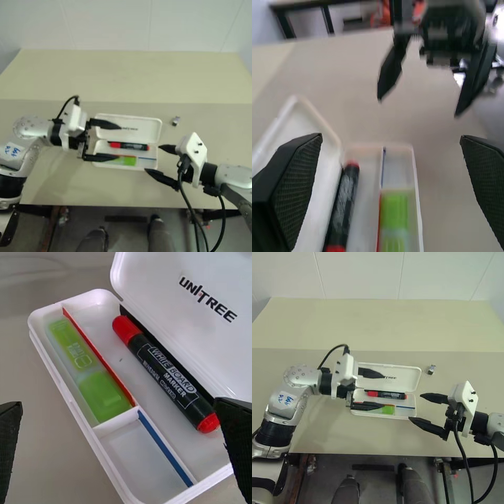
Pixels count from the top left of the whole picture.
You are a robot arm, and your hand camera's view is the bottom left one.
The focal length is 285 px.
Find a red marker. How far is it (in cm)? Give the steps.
Position in the image: (166, 371)
Edges: (156, 381), (174, 366)
Apparent size = √((174 - 156)² + (381 - 366)²) = 23 px
Actual size ≈ 1.8 cm
Distance = focal length × actual size / apparent size = 285 × 1.8 / 23 = 22.3 cm
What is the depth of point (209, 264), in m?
0.186
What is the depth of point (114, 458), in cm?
19.4
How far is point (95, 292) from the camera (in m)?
0.280
